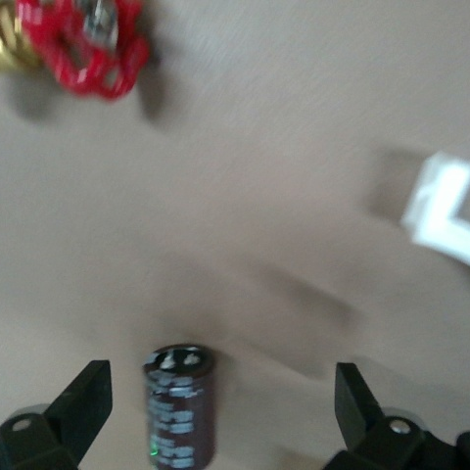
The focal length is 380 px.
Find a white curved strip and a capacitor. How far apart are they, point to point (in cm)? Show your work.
White curved strip: pixel (434, 225), depth ≈ 11.5 cm
Capacitor: pixel (179, 371), depth ≈ 15.2 cm
Offset in the image plane ≈ 10.2 cm
Depth offset = 15.2 - 11.5 = 3.7 cm
Distance = √(offset in the image plane² + depth offset²) = √(10.2² + 3.7²) = 10.9 cm
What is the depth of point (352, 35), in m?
0.129
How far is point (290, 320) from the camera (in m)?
0.159
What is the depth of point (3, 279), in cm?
18.6
